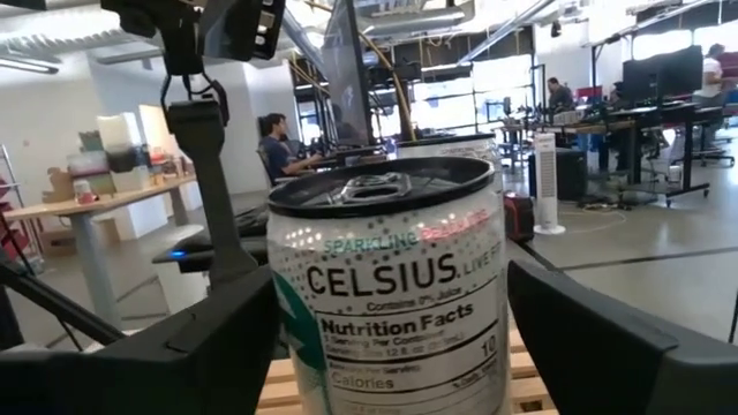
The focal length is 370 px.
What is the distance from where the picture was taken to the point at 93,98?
15.057 feet

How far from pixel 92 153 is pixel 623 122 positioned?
14.519 ft

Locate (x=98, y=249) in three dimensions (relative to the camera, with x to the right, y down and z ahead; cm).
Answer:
(-157.4, 23.7, 218.8)

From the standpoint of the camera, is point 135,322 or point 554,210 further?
point 554,210

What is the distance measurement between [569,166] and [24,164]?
6.00 m

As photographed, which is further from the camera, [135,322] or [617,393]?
[135,322]

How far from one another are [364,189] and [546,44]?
6.06 metres

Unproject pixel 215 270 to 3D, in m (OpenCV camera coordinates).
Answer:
(-0.218, 0.088, 0.541)

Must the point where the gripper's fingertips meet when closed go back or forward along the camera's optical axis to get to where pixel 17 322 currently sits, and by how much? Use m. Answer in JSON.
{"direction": "forward", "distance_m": 0.474}

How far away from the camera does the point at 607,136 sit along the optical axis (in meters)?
3.90

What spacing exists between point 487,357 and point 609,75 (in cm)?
614.0

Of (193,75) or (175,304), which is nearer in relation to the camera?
(193,75)

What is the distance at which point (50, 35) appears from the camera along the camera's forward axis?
3.97 meters

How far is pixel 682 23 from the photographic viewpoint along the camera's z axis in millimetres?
4512

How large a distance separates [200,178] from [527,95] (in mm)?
5534

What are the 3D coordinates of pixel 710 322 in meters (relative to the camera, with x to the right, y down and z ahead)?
(1.673, 0.546, 1.799)

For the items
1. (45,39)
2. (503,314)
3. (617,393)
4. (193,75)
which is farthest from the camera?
(45,39)

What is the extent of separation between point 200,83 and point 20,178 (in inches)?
204.88

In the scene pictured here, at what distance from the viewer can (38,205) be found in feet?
7.24

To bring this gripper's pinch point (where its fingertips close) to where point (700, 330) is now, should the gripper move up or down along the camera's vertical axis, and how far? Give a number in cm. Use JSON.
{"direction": "down", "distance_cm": 55.3}

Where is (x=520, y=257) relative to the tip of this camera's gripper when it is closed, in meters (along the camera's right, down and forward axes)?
(1.179, 0.352, 2.756)

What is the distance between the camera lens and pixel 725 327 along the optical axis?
1746mm

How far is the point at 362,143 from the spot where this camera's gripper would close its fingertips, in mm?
830

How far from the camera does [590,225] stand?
3290 mm

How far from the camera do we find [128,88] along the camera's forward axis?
4.92 m

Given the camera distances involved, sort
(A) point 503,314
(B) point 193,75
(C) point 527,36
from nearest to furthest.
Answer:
(A) point 503,314 → (B) point 193,75 → (C) point 527,36

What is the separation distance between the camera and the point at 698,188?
3491 millimetres
